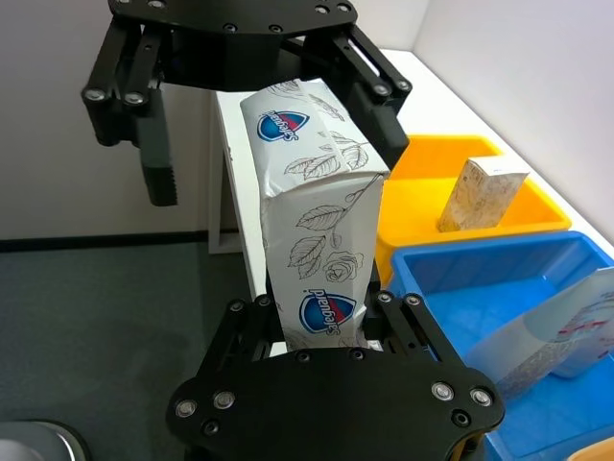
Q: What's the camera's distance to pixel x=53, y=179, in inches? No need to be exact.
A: 41
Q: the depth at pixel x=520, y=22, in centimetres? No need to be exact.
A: 63
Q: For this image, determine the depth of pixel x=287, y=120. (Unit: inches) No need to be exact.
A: 5
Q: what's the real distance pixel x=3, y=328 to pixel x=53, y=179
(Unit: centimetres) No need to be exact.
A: 43
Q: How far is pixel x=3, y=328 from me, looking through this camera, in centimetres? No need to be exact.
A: 102
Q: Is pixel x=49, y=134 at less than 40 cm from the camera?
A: nope
